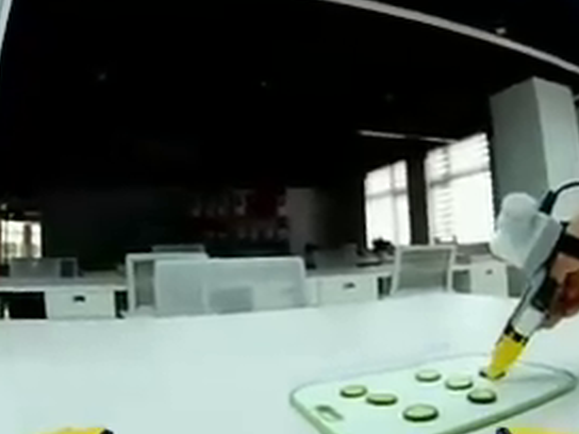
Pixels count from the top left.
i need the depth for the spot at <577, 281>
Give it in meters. 0.422 meters.
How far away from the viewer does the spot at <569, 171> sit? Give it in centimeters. 411.6 centimeters.
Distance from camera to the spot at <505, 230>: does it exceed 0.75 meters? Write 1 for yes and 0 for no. 0
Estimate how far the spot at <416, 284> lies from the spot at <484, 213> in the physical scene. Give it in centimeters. 278.9 centimeters.
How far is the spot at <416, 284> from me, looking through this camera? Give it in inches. 109.6 inches.
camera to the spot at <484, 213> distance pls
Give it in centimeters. 506.7 centimeters.
